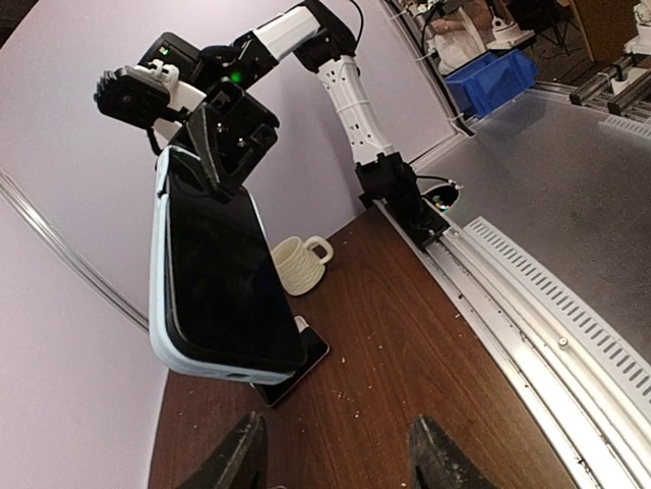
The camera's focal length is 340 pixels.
### Work out how far the spot at pixel (280, 420) is from the camera's viewpoint. Reply in plain English.
Measured from the camera, the spot at pixel (280, 420) is 48.8 cm away.

### Give me the direct distance from the spot at pixel (280, 420) to the spot at pixel (473, 320). Reply in plain English.
The Euclidean distance from the spot at pixel (280, 420) to the spot at pixel (473, 320) measures 32.4 cm.

### Compared to the spot at pixel (473, 320), how much farther from the lens is the spot at pixel (484, 245)? Reply in plain English.
The difference in camera distance, the spot at pixel (484, 245) minus the spot at pixel (473, 320), is 7.7 cm.

